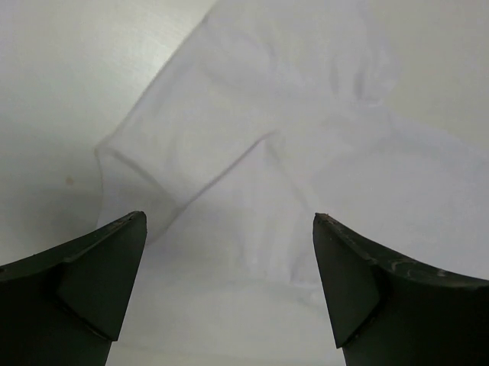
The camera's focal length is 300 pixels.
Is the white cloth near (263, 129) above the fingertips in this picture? yes
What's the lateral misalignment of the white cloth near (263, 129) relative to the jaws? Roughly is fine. 3 centimetres to the right
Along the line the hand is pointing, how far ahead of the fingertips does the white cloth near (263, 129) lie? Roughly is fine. 13 centimetres
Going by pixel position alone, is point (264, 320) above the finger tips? no
